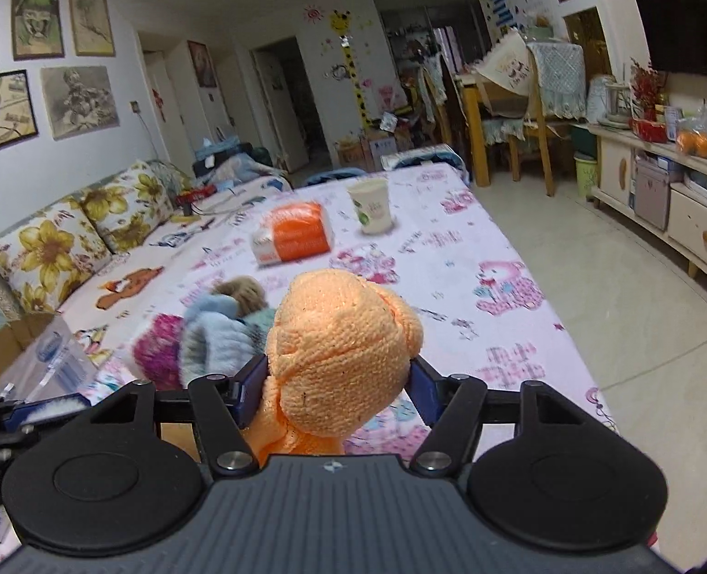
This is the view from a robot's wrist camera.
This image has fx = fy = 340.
**Question:** Please tell me whether the surface at <445, 336> or the sofa at pixel <79, 236> is farther from the camera.
**Answer:** the sofa at pixel <79, 236>

**Question:** From this vantage point, how far off is the surface at <246, 120>?
**Answer:** 317 centimeters

**Question:** is the surface at <172, 61> closer than 500 centimeters to the camera
Return a boolean.
**Answer:** true

**Question:** i need the depth for the surface at <137, 152>
**Answer:** 167 centimeters

**Question:** Tell me the distance between the camera and the surface at <596, 286>.
**Answer:** 91 centimeters

